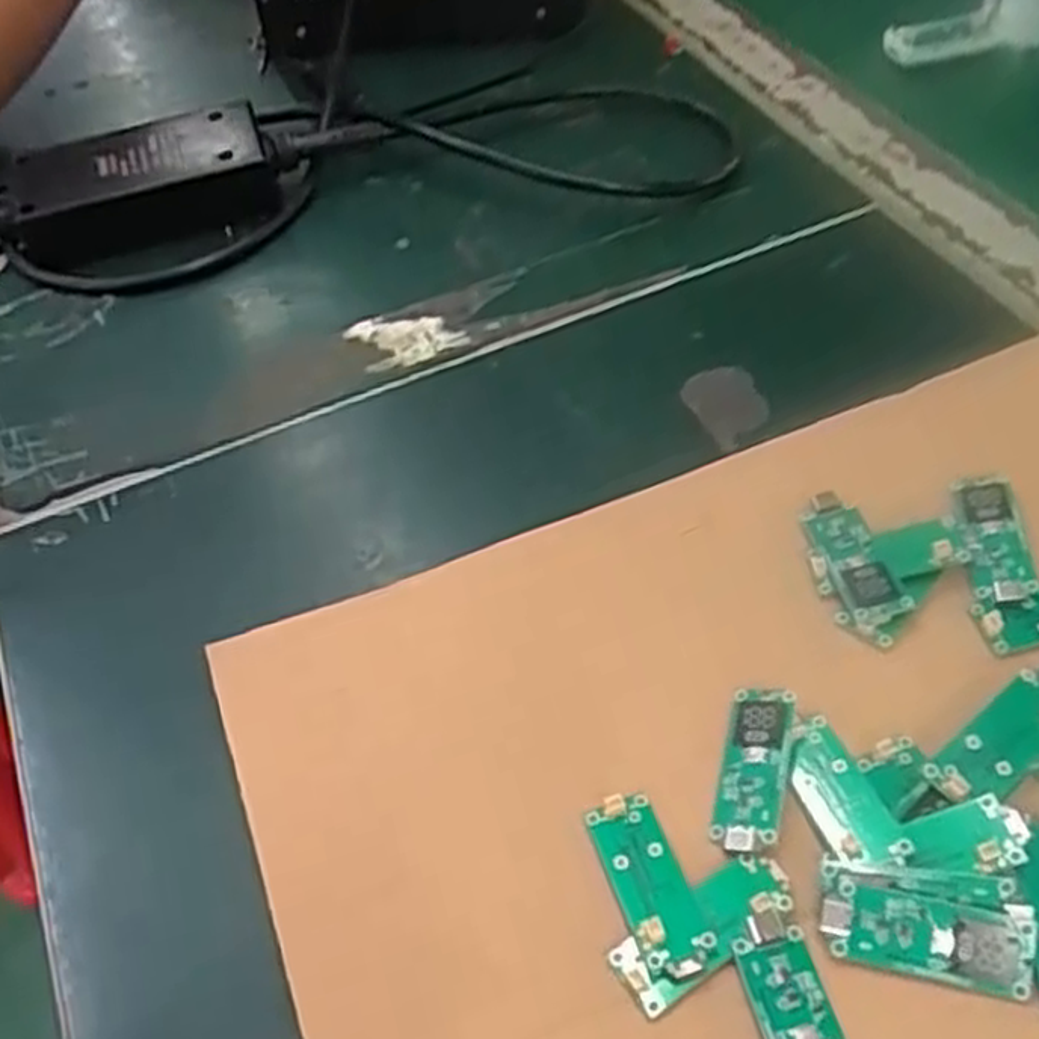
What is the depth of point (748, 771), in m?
0.30
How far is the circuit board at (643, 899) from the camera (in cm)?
28.9
